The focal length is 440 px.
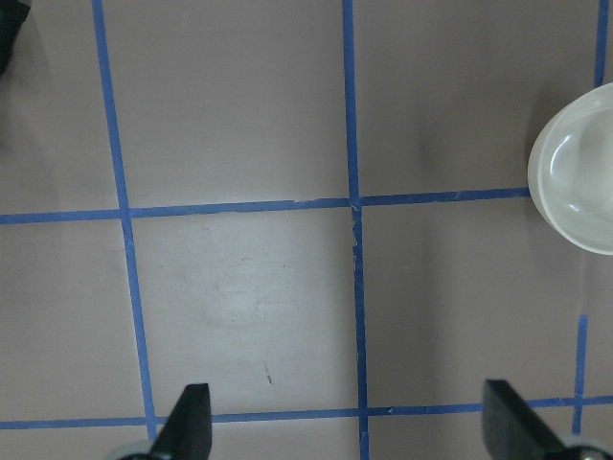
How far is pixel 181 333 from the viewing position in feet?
1.598

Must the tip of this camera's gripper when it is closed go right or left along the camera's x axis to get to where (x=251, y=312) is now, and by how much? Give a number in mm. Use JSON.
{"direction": "left", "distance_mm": 75}

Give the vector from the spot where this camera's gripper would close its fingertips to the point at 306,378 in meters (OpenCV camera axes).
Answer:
(-0.016, 0.105, 0.335)

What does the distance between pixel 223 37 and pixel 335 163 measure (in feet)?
0.535

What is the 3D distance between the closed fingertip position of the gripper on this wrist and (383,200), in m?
0.317

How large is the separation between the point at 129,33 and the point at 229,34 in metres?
0.097

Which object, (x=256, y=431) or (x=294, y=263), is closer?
(x=294, y=263)

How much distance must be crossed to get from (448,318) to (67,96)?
0.456m

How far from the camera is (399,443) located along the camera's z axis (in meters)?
0.508

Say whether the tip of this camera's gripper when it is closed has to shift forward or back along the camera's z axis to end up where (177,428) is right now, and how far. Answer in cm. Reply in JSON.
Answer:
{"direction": "back", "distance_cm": 4.3}

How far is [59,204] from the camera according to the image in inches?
18.20

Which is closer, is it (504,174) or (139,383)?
(504,174)

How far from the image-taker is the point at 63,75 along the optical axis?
0.438 metres

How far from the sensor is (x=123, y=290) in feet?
1.571

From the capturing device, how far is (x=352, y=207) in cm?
45.9

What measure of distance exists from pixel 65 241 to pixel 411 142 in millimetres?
374

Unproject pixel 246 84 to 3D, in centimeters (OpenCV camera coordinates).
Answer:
(-6.2, -14.5, 43.9)

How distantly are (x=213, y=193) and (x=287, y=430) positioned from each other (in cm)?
28.1

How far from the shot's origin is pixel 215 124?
44.6 centimetres

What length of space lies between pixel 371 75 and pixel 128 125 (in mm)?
247

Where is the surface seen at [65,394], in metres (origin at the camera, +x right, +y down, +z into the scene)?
(-0.276, 0.184, 0.501)

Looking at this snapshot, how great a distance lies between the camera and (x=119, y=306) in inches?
18.98

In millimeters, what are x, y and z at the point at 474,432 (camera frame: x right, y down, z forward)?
(188, 228, 504)

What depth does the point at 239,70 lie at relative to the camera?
1.431ft
